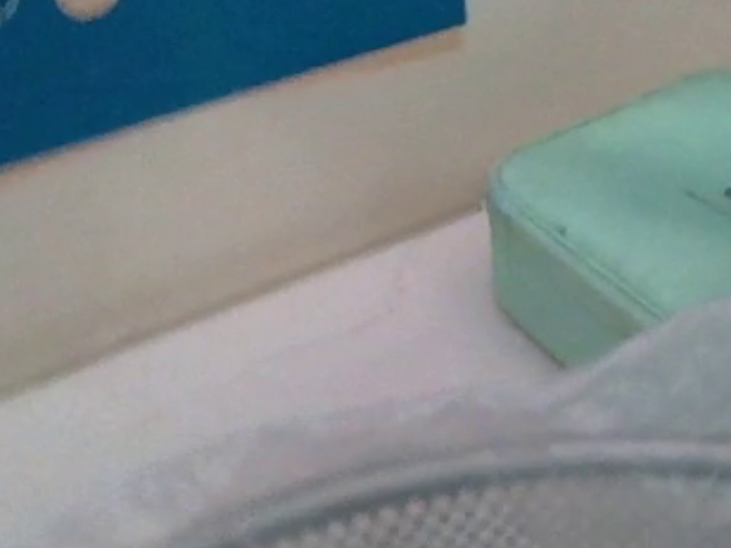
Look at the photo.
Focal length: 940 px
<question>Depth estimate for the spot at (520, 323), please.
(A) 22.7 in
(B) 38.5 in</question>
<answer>A</answer>
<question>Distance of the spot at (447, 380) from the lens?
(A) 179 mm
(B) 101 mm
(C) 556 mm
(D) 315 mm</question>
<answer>C</answer>
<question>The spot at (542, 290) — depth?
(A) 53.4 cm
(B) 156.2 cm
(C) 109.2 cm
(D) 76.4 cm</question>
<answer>A</answer>
